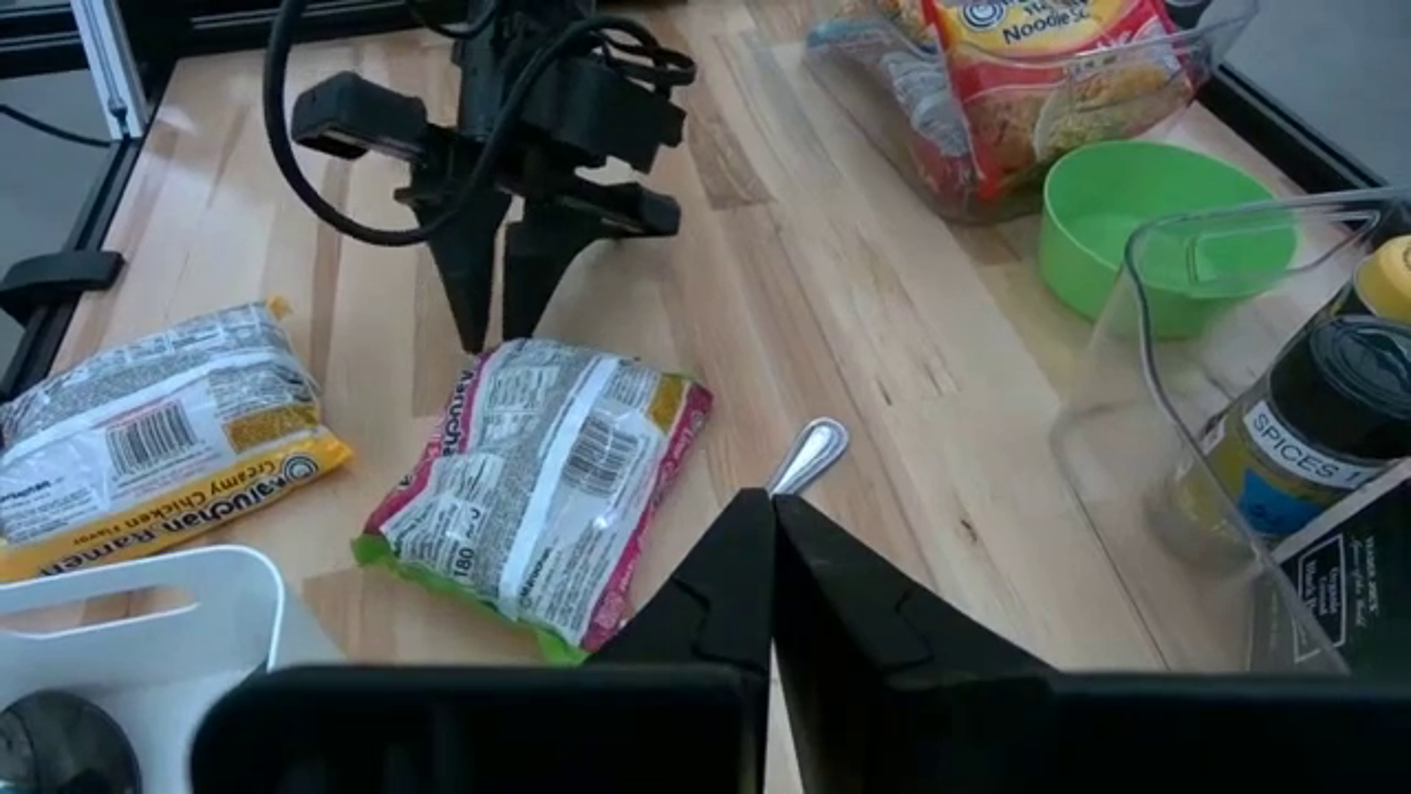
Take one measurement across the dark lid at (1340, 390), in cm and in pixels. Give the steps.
Real span ≈ 4.3 cm
Edges: (1340, 318), (1340, 451)
Span in the image = 451 − 318 = 133 px
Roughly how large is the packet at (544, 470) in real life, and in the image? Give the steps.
Real span ≈ 11.2 cm
Edges: (479, 600), (603, 354)
Span in the image = √((603 − 479)² + (600 − 354)²) = 275 px
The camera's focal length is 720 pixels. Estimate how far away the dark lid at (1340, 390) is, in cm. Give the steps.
Depth = focal length × real span / span in the image = 720 × 4.3 / 133 = 23.3 cm
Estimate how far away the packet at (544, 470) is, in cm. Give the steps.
Depth = focal length × real span / span in the image = 720 × 11.2 / 275 = 29.3 cm
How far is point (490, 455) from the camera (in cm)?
28.3
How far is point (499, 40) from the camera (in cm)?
31.2
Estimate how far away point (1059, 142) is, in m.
0.39
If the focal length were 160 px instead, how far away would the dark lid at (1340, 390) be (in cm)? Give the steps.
Depth = focal length × real span / span in the image = 160 × 4.3 / 133 = 5.2 cm
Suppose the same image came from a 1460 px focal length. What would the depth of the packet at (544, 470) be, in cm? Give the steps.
Depth = focal length × real span / span in the image = 1460 × 11.2 / 275 = 59.5 cm
